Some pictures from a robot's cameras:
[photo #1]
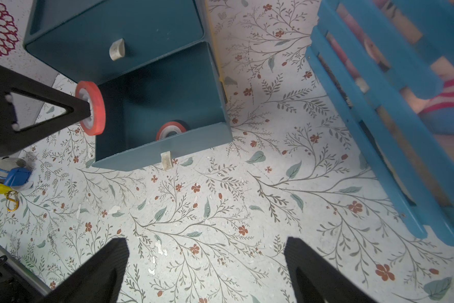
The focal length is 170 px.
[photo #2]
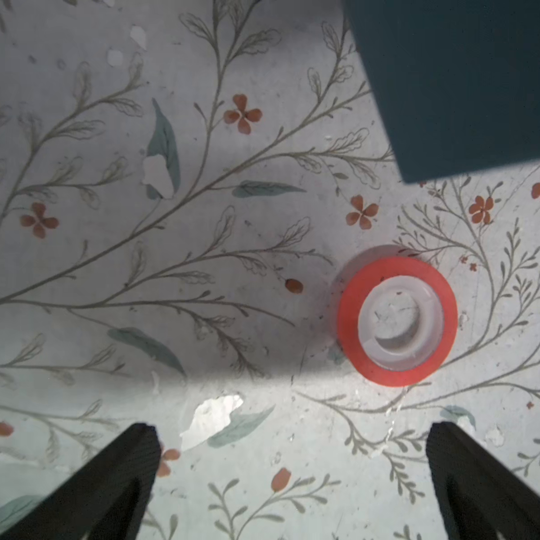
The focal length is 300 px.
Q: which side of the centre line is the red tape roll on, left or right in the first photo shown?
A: left
